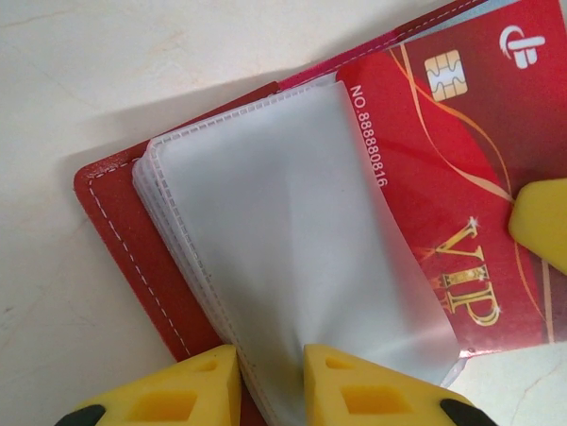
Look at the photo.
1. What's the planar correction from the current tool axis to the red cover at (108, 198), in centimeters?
Shift 3.9 centimeters left and 4.0 centimeters up.
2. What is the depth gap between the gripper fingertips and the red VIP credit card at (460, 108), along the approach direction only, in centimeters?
Looks like 2.8 centimeters.
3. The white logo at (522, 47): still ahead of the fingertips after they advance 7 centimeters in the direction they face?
No
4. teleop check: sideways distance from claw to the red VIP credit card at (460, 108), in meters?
0.048 meters right, more or less.
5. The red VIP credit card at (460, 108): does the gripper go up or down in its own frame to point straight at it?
Move the gripper up.
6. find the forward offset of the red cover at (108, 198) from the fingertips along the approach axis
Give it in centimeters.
1.3 centimeters in the pointing direction.
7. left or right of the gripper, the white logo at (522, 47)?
Right for the white logo at (522, 47).
